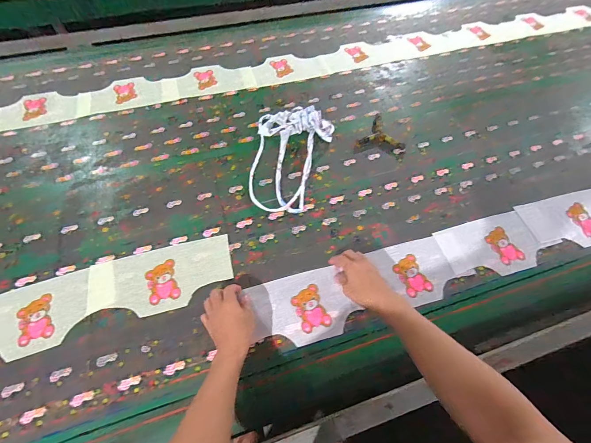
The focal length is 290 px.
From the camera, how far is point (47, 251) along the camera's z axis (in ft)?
2.074

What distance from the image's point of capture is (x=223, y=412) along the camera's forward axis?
1.312ft

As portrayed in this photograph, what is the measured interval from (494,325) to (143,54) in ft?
4.102

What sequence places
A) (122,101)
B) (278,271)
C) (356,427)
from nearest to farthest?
(356,427)
(278,271)
(122,101)

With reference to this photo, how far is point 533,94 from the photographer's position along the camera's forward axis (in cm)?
89.2

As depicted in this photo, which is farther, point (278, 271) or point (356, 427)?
point (278, 271)

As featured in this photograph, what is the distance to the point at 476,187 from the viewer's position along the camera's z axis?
73.7cm

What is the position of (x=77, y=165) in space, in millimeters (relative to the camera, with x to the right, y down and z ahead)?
(-555, -143, 738)

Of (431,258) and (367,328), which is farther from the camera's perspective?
(431,258)

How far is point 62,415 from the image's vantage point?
491mm

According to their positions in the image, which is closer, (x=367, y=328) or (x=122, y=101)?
(x=367, y=328)

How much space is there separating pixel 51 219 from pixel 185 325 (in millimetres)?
415

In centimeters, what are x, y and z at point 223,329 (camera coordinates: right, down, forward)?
(-12.5, 18.7, 50.0)

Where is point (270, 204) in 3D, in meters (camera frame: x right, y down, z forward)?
(-0.061, -0.041, 0.697)

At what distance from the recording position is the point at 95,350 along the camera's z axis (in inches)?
21.18

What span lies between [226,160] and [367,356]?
22.21 inches

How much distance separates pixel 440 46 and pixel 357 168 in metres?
0.630

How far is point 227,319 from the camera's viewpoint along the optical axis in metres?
0.507

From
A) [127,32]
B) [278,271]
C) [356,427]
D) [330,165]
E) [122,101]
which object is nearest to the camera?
[356,427]

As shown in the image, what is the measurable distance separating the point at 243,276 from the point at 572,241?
759 millimetres

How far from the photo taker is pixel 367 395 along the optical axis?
0.528m

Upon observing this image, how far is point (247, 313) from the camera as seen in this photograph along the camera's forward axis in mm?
530

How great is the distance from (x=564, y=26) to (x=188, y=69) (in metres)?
1.363
